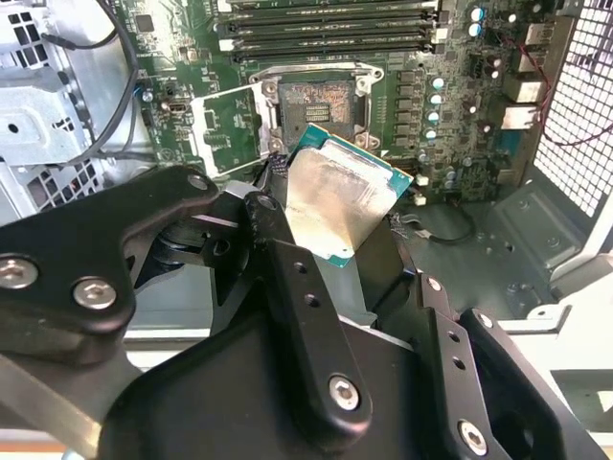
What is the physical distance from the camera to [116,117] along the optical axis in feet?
0.863

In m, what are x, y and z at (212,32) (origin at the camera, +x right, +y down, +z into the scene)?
(-0.067, -0.142, 0.273)

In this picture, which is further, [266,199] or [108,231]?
[266,199]

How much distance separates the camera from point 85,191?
1.087ft

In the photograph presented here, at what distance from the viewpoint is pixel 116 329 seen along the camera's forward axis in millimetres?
59

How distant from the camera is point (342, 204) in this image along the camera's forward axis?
145 mm

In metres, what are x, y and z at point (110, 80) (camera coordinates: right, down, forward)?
(-0.158, -0.121, 0.308)

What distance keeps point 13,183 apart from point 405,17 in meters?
0.295

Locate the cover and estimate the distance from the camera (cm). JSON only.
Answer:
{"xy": [222, 129], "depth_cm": 31.6}

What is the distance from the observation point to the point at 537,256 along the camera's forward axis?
246 millimetres

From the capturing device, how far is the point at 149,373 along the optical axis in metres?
0.059

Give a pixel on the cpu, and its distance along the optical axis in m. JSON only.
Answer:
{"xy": [345, 196], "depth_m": 0.143}

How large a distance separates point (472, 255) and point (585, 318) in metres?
0.086

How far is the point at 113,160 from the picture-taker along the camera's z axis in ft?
1.130

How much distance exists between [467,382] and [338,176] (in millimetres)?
81

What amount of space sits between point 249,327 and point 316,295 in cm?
1.6

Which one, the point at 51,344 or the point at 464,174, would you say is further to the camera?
the point at 464,174

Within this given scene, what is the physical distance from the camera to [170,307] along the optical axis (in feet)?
0.849

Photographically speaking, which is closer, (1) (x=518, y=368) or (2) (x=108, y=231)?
(2) (x=108, y=231)
